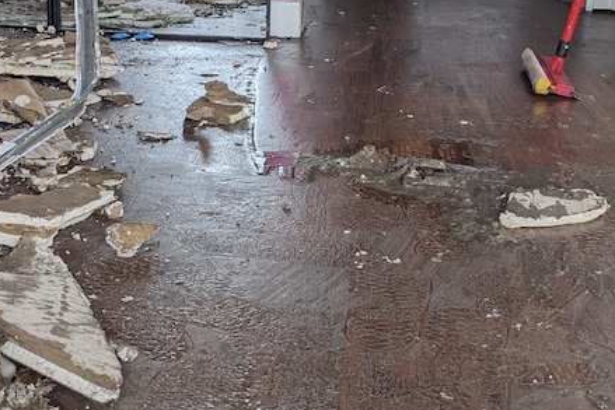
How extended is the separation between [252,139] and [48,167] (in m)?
0.54

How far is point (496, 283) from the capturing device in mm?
1836

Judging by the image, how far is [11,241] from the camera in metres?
1.90

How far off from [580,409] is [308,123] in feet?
4.76

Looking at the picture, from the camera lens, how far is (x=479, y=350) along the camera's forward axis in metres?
1.60

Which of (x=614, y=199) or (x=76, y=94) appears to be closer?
(x=614, y=199)

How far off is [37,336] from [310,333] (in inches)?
16.2

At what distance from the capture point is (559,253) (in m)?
1.96

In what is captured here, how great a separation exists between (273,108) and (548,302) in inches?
51.7

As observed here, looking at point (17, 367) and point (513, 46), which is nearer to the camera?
point (17, 367)

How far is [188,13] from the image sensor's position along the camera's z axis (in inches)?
150

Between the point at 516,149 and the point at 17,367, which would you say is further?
the point at 516,149

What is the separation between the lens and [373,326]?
1.66 meters

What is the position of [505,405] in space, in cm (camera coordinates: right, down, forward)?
(27, 27, 145)

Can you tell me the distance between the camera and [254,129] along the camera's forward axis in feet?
8.84

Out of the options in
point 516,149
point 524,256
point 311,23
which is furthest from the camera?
point 311,23

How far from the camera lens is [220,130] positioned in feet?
8.74

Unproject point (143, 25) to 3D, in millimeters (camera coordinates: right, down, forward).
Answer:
(-608, -664, 3813)

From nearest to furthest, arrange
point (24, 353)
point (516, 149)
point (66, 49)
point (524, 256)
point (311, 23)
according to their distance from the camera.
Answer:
1. point (24, 353)
2. point (524, 256)
3. point (516, 149)
4. point (66, 49)
5. point (311, 23)

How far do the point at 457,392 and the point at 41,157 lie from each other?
49.7 inches

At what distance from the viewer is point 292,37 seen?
12.5 feet

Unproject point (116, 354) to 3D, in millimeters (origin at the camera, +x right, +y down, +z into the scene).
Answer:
(-279, 218, 1541)

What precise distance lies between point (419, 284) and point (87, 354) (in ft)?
1.98
